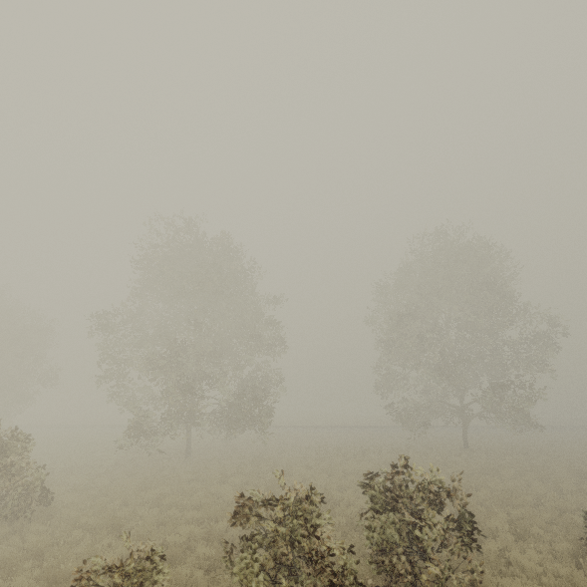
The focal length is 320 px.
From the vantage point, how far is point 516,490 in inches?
594

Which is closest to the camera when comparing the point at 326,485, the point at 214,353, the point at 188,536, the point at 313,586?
the point at 313,586

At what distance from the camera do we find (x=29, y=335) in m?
31.1

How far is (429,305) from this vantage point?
26415 mm

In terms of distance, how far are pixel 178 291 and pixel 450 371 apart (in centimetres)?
2120

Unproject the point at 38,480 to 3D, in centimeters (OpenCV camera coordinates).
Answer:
(-951, 699, 1208)

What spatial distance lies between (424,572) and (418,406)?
67.3 feet

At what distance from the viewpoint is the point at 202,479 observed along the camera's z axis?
1826cm

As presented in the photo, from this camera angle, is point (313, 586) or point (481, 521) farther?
point (481, 521)

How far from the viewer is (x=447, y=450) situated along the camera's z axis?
25082mm

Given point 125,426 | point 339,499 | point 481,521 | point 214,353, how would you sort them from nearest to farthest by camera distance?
point 481,521 < point 339,499 < point 214,353 < point 125,426

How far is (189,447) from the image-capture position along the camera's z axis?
23833 millimetres

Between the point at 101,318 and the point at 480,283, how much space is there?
90.5 feet

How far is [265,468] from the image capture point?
64.3 ft

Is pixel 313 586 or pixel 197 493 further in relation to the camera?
pixel 197 493

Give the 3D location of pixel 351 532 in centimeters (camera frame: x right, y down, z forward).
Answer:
(200, 824, 1118)

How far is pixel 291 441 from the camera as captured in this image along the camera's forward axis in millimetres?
30270

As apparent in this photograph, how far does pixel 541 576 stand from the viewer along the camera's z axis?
855 centimetres

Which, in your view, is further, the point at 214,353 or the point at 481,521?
the point at 214,353

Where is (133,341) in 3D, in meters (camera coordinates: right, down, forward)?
(-11.77, 3.51, 23.52)

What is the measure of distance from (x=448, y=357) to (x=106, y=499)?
23434 millimetres
